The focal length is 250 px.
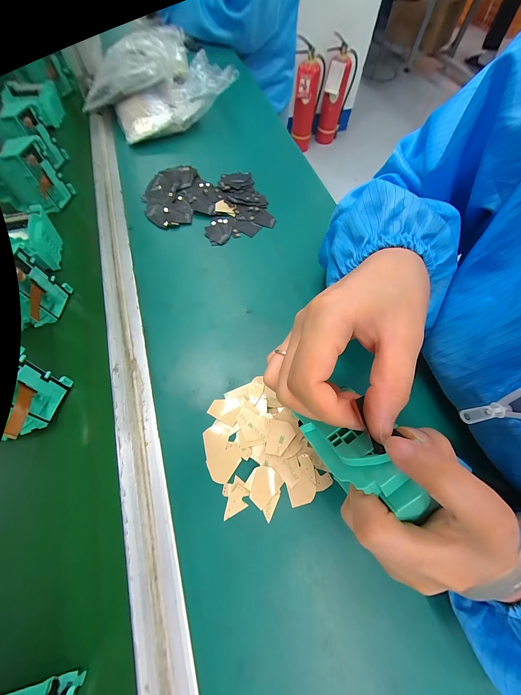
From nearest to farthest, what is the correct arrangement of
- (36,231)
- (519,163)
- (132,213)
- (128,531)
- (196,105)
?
(519,163)
(128,531)
(36,231)
(132,213)
(196,105)

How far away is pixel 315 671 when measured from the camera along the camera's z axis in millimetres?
171

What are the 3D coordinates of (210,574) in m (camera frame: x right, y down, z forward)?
(-0.038, 0.171, 0.186)

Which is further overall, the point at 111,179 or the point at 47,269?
the point at 111,179

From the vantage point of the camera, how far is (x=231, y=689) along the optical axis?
0.163 meters

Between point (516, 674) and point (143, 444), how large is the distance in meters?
0.283

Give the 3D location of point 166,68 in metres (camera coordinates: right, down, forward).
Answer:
(-0.162, -0.481, 0.424)

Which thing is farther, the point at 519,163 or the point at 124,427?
the point at 124,427

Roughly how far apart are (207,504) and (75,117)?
0.722 m

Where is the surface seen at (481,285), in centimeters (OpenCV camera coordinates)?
(17.0, -4.7, 19.0)

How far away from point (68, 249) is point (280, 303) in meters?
0.299

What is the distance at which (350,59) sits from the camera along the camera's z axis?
1468 mm

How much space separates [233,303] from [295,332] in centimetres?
16.6

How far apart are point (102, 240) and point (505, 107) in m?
0.404

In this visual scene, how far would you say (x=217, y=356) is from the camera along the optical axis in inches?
10.41

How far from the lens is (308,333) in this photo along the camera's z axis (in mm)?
121

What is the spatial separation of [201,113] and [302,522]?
615 mm

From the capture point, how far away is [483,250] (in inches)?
7.21

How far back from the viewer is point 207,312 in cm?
28.7

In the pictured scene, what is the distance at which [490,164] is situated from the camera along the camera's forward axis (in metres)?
0.171

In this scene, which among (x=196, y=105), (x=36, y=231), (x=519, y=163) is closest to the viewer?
(x=519, y=163)

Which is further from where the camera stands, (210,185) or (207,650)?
(210,185)

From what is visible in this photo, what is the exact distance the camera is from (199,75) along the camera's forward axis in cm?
40.2
